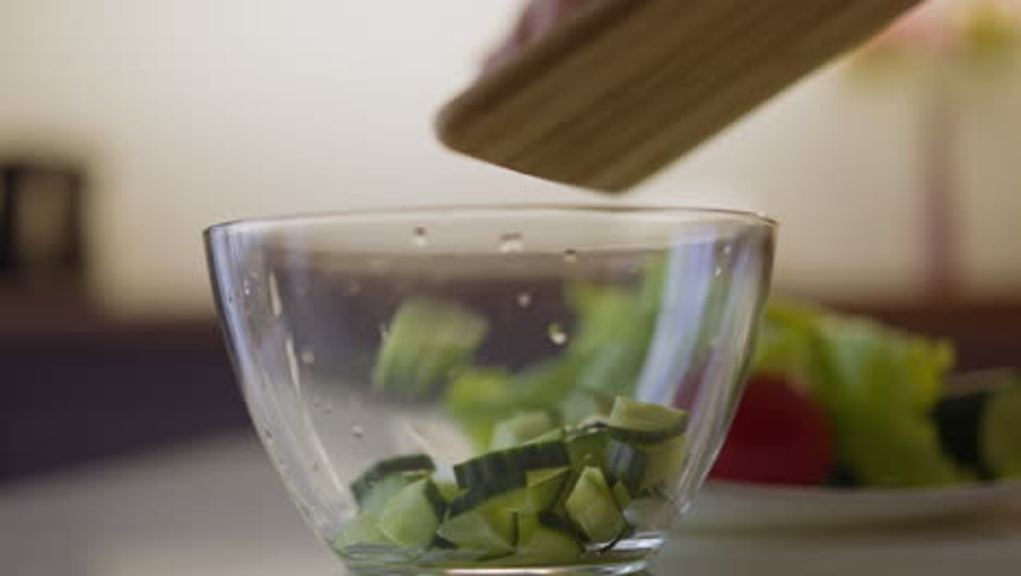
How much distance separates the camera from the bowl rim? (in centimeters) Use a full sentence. Seen from the camera, the bowl rim lies at a depth of 65 centimetres.
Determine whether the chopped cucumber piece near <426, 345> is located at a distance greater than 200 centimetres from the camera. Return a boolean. False
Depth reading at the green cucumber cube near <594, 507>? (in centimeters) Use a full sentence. Looking through the camera, the green cucumber cube near <594, 507> is about 63 centimetres away.
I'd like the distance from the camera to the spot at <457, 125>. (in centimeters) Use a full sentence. Seen from the camera, the spot at <457, 125> lies at a depth of 62 centimetres.
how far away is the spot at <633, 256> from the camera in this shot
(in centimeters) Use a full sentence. The spot at <633, 256> appears at a camera distance of 66 centimetres.
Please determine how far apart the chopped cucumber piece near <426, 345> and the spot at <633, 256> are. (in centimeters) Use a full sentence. From the chopped cucumber piece near <426, 345> to the spot at <633, 256> it is 7 centimetres.
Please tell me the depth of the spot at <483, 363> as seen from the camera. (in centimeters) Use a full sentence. The image puts the spot at <483, 363> at a depth of 66 centimetres.
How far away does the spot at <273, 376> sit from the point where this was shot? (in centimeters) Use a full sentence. Seen from the camera, the spot at <273, 376> lies at a depth of 67 centimetres.
